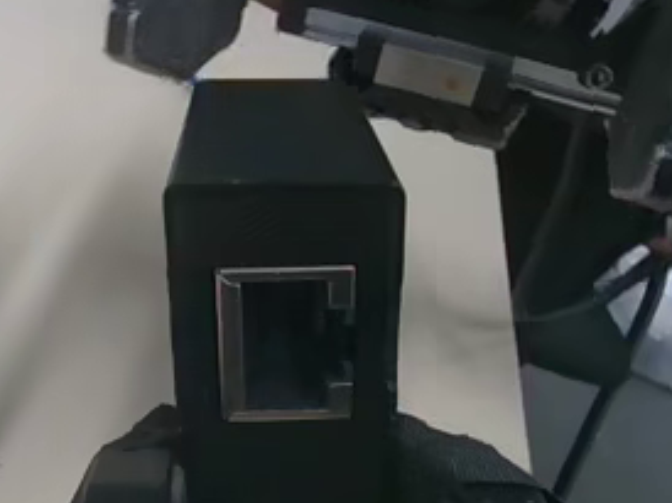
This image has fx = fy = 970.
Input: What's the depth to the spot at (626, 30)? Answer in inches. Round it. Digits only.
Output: 7
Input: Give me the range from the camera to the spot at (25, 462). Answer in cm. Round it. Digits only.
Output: 23
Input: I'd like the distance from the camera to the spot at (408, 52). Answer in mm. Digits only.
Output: 191
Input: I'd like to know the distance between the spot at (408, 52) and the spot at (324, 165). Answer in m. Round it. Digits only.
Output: 0.11
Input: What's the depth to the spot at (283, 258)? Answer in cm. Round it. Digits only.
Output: 9
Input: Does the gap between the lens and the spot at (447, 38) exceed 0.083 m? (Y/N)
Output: Y
